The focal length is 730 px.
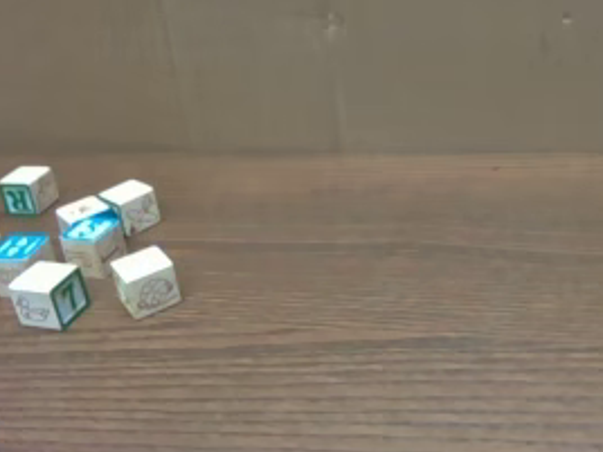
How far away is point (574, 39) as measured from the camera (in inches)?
21.61

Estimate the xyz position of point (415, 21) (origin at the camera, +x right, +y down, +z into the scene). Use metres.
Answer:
(0.093, -0.167, 0.581)

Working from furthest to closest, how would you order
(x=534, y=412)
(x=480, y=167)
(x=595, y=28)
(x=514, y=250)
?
1. (x=480, y=167)
2. (x=595, y=28)
3. (x=514, y=250)
4. (x=534, y=412)

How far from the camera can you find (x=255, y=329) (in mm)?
438

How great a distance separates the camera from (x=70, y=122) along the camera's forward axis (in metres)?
0.742

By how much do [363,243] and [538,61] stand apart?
0.704 feet

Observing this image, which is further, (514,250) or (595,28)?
(595,28)

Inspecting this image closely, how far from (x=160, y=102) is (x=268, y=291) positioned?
292mm

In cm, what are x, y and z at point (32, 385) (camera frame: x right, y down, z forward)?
(-14.5, 8.7, 42.1)

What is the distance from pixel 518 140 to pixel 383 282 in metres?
0.221

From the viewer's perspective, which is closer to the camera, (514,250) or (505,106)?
(514,250)

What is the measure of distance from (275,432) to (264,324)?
0.091 metres

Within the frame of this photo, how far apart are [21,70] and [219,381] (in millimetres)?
464

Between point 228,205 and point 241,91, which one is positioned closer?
point 228,205

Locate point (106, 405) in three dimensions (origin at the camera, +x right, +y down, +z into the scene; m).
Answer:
(-0.099, 0.093, 0.397)

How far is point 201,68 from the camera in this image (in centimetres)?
66.1

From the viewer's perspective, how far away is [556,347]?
0.384m

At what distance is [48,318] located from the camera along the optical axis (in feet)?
1.517

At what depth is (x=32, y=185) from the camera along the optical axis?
60.5cm

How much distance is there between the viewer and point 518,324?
406mm

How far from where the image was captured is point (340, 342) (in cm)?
41.6

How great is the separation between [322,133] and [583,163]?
228mm

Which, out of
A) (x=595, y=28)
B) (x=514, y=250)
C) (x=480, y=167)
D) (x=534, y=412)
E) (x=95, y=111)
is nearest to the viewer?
(x=534, y=412)
